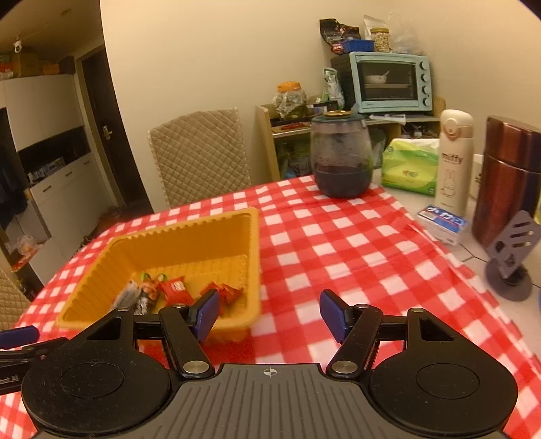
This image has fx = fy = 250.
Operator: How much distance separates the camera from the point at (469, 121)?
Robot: 10.9 inches
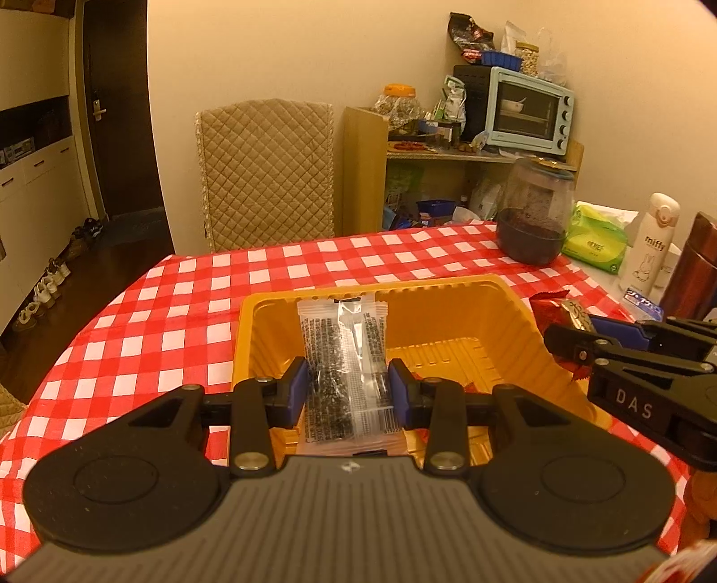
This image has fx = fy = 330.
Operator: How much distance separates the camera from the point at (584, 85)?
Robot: 36.2 inches
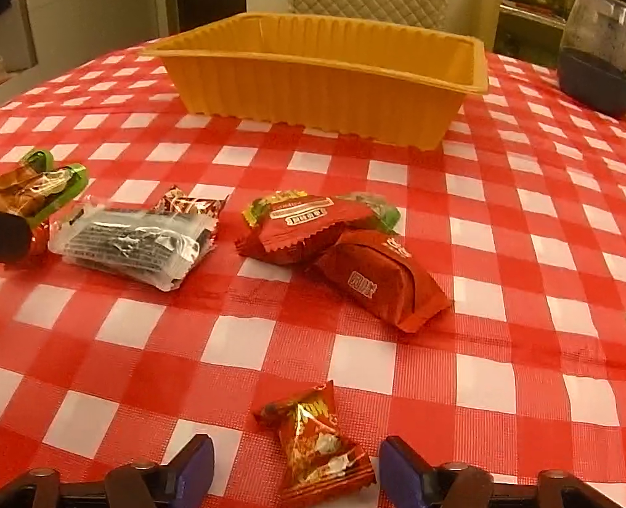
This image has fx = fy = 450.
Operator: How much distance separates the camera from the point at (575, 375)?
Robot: 7.4 inches
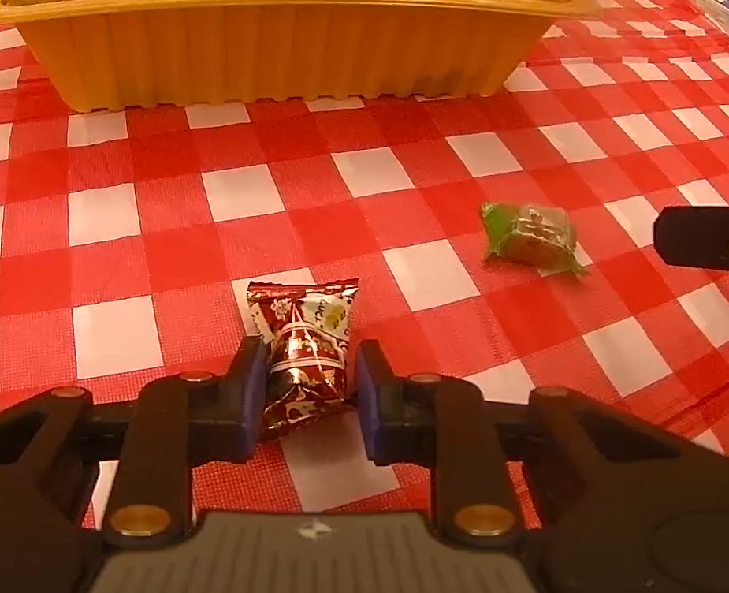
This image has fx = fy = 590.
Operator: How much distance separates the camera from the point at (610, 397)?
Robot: 7.3 inches
